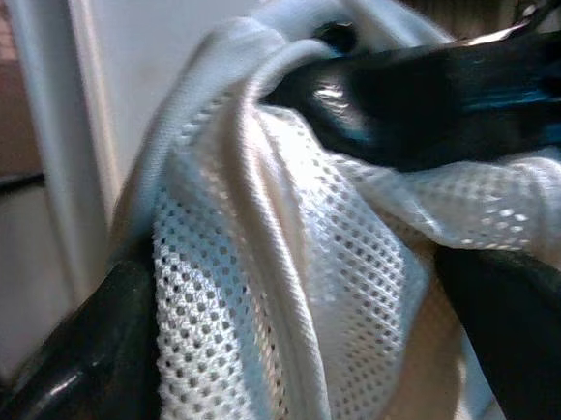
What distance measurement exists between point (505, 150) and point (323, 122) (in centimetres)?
4.0

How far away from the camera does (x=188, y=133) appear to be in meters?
0.075

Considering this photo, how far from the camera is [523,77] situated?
78 millimetres

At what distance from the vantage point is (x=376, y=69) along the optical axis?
8.2cm

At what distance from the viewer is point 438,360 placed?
8.9 cm

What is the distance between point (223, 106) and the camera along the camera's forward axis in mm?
74

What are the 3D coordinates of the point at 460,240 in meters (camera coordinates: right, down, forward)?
(0.037, 0.006, 0.079)

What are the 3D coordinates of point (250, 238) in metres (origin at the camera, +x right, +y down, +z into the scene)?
(-0.005, 0.005, 0.071)

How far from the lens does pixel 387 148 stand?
8.2 cm

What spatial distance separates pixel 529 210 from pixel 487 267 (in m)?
0.014

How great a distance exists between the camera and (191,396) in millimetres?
66

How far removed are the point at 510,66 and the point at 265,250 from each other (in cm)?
6.2

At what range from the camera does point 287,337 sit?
73 mm

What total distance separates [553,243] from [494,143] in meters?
0.023

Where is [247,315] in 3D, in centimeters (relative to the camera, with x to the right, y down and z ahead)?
(-0.6, 1.9, 7.2)

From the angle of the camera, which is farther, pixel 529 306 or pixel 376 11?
pixel 376 11

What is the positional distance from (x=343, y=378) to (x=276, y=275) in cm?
2.8

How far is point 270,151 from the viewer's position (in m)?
0.072
